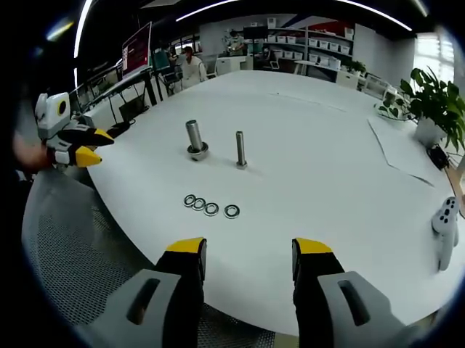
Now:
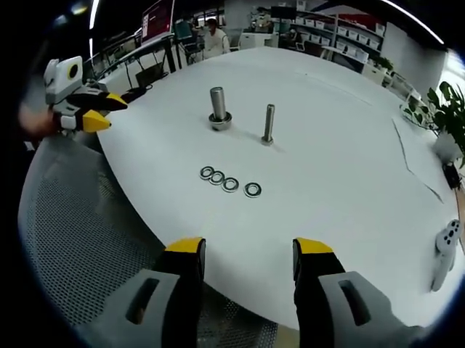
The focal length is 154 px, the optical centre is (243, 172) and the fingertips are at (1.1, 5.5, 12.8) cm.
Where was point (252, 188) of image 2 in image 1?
[231, 210]
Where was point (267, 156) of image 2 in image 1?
[244, 179]
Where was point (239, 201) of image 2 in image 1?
[220, 222]
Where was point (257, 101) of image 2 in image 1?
[230, 128]
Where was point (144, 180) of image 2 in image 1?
[135, 212]
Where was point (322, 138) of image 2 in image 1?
[295, 153]
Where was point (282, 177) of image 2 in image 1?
[259, 196]
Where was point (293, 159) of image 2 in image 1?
[268, 179]
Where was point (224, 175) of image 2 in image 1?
[205, 201]
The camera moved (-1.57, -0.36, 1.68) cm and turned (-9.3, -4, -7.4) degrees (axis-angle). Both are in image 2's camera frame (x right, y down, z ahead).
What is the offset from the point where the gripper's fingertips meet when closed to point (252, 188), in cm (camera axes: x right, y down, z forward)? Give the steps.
Same point in image 1: (231, 210)
Lens distortion: small
Without the rotation = (231, 210) rotated by (9.3, 4, 7.4) degrees = (239, 183)
Disparity in x = 239 - 252 = -13 px
Pixels from centre = 239 - 243 = -4 px
Depth = (focal length * move right - pixels from centre * move ahead) / disparity = (154 * (-1.57) - (-4) * 1.68) / (-13) = (-241.78 - (-6.72)) / (-13) = -235.06 / (-13) = 18.1 cm
Right of the camera = (x - centre x) * depth / focal length = (252 - 243) * 18.1 / 154 = 1.1 cm
Down from the camera = (y - centre y) * depth / focal length = (188 - 172) * 18.1 / 154 = 1.9 cm
Offset = (right, down, depth) - fingertips = (1.1, 1.9, 18.1) - (1.1, 5.5, 12.8) = (0.0, -3.6, 5.3) cm
Would the fingertips close on that exact spot? no
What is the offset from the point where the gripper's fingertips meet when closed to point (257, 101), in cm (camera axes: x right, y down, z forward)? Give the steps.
Same point in image 1: (230, 128)
Lens distortion: small
Without the rotation = (230, 128) rotated by (9.3, 4, 7.4) degrees = (248, 99)
Disparity in x = 248 - 257 = -9 px, too small to triangulate
Estimated depth: about 29.3 cm
Right of the camera: about 2.8 cm
Down from the camera: about -14.7 cm
Offset = (right, down, depth) - fingertips = (2.8, -14.7, 29.3) - (1.1, 5.5, 12.8) = (1.7, -20.2, 16.5) cm
Would the fingertips close on that exact spot? no
